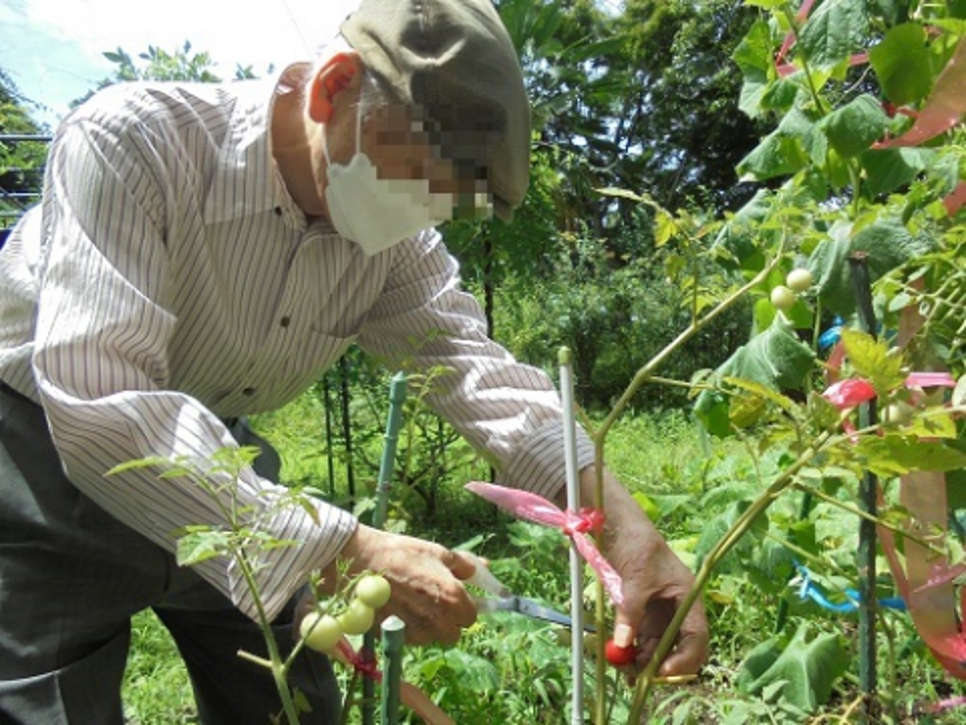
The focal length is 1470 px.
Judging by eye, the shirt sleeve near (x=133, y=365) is 1.28 m from the camera.
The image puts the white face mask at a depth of 1.45 m.
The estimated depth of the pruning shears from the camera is 1.31 m.
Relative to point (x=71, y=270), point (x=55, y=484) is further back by 0.19 m.
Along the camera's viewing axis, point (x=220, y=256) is 1.49 m out.
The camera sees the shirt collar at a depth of 1.47 m.
